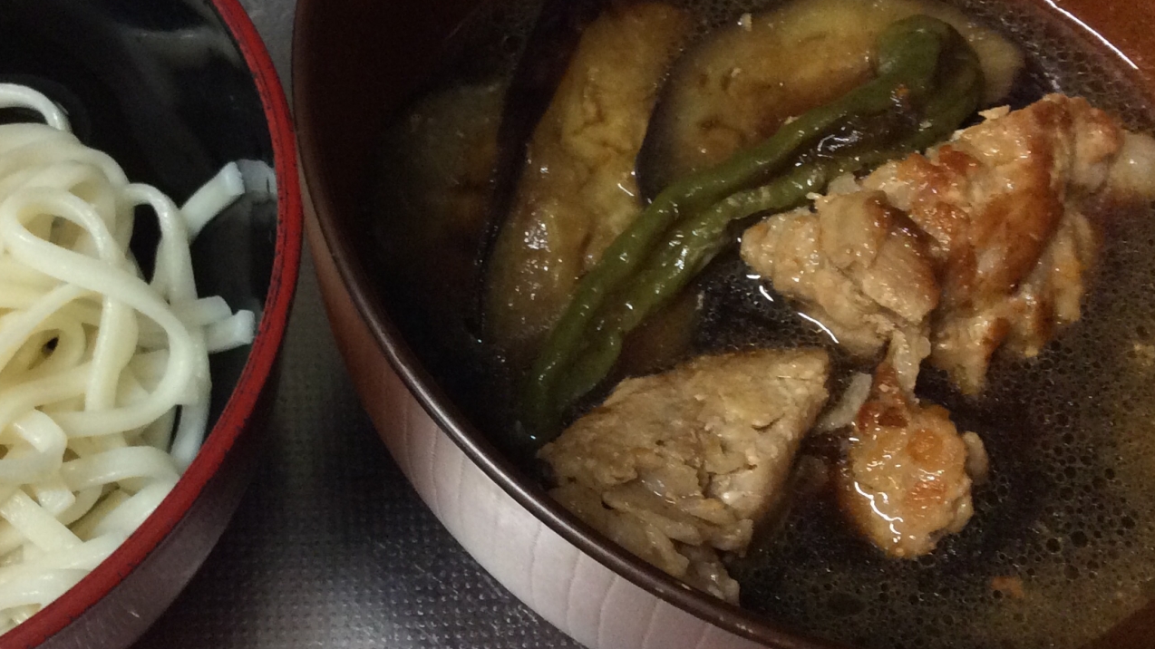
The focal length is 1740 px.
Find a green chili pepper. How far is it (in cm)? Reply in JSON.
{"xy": [739, 199], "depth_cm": 20.3}
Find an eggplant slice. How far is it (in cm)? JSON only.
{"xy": [790, 72], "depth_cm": 21.8}
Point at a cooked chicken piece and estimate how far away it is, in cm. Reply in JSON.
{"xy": [962, 239], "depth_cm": 19.9}
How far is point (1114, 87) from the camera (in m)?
0.23
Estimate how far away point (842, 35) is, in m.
0.22
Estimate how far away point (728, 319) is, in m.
0.20
